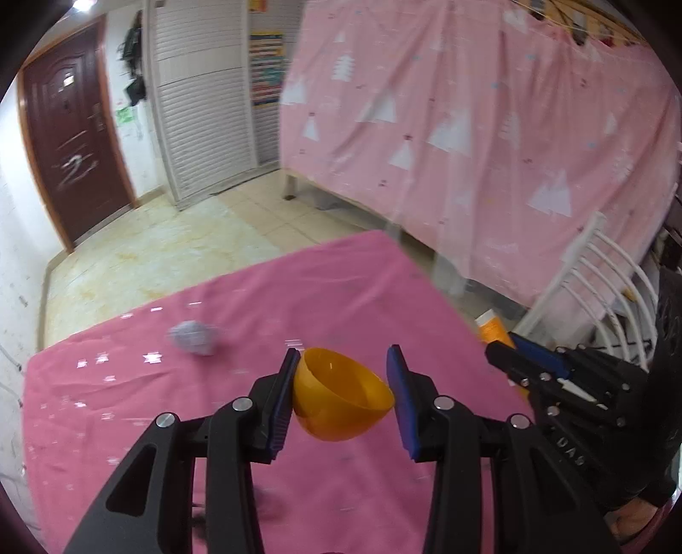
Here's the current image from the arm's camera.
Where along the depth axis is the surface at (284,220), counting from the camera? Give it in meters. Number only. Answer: 1.627
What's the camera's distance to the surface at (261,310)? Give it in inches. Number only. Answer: 9.7
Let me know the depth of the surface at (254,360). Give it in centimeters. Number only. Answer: 21.0
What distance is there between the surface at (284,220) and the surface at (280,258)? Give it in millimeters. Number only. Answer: 1431
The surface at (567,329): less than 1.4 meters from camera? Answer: yes
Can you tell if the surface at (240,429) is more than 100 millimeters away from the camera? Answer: no
